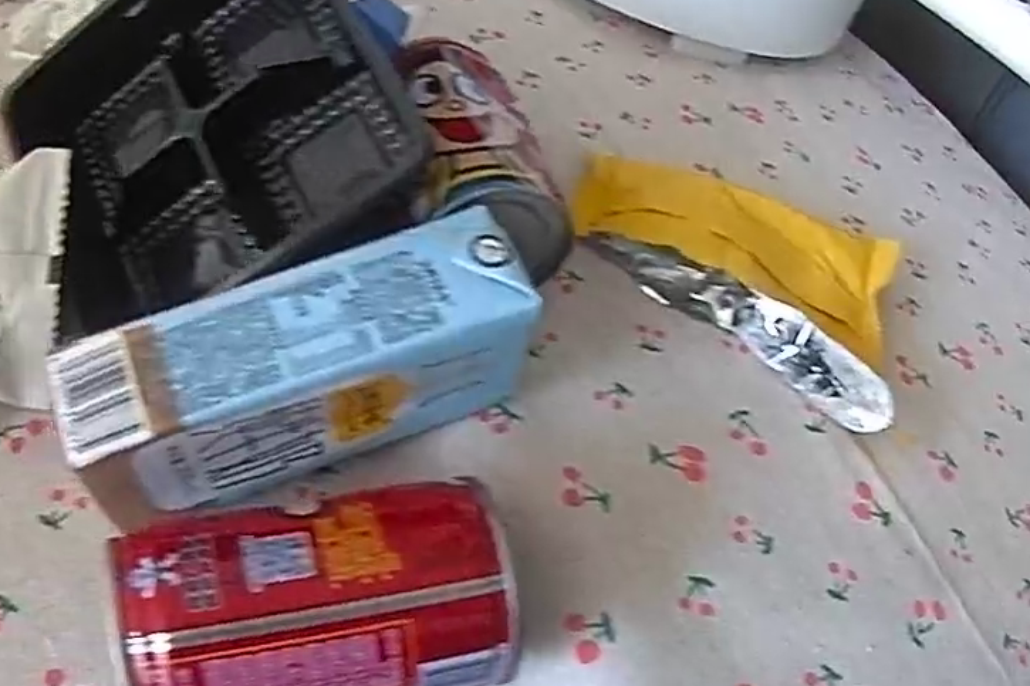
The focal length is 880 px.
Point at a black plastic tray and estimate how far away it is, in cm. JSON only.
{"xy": [222, 117], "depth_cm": 22.8}
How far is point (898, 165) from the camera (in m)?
0.38
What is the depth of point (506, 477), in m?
0.23
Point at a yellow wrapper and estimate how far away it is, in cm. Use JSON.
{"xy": [733, 252], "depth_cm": 27.9}
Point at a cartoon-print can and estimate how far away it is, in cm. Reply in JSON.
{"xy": [472, 137], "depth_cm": 23.7}
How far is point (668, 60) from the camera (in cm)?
38.4
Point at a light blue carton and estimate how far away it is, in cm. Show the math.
Location: (296, 360)
Endpoints: (65, 453), (538, 290)
Size in pixels = √((538 − 65)² + (453 − 290)²) = 500 px
Actual size ≈ 11.7 cm
Distance = focal length × actual size ÷ size in pixels = 880 × 11.7 ÷ 500 = 20.6 cm
